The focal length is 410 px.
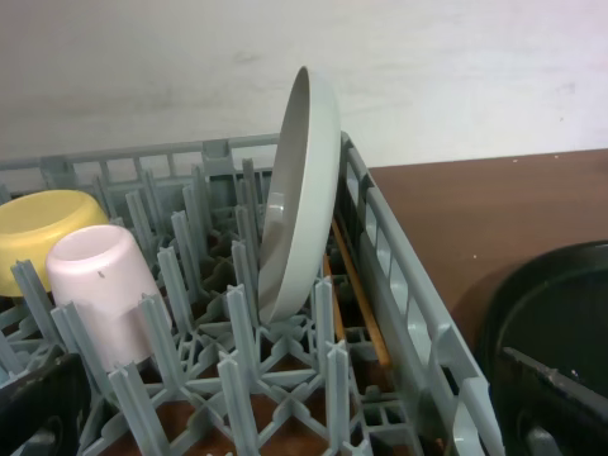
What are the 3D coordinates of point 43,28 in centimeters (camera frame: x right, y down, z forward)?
(-33.6, -25.8, 51.6)

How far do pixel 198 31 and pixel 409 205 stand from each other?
13.80 inches

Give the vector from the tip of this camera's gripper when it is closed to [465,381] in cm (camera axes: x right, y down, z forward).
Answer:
(7.2, 3.1, 7.9)

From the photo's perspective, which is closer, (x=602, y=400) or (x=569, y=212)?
(x=602, y=400)

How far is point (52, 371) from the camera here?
81mm

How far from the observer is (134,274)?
0.892 ft

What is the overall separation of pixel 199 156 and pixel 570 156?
1.749 ft

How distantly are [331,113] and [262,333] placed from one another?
0.178 meters

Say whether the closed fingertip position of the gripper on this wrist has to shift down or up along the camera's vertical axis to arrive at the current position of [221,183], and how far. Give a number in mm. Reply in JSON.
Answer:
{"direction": "up", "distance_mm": 88}

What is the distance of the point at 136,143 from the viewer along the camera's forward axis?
1.953 feet

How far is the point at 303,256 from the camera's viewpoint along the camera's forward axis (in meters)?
0.222

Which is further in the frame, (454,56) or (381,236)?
(454,56)

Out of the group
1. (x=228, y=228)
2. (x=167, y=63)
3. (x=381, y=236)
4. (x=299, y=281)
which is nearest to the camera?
(x=299, y=281)

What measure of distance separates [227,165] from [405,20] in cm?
29.6

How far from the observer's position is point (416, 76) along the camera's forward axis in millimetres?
565

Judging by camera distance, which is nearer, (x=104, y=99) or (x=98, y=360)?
(x=98, y=360)

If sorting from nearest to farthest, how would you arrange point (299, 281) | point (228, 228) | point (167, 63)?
point (299, 281) < point (228, 228) < point (167, 63)

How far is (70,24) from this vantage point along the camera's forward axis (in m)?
0.515

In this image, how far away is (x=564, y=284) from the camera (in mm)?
366

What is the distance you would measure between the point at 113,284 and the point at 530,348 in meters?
0.299

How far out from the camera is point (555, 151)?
631 millimetres

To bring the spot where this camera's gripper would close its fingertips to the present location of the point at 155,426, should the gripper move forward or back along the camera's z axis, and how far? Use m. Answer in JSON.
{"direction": "forward", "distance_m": 0.127}

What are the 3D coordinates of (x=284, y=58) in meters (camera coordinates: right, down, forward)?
(-0.027, -0.225, 0.546)

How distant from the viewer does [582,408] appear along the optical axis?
6.8 cm

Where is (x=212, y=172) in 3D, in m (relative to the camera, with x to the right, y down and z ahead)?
(-0.108, -0.065, 0.481)

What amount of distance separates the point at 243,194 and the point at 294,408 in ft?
0.897

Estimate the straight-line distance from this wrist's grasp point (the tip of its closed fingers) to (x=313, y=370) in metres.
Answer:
0.201
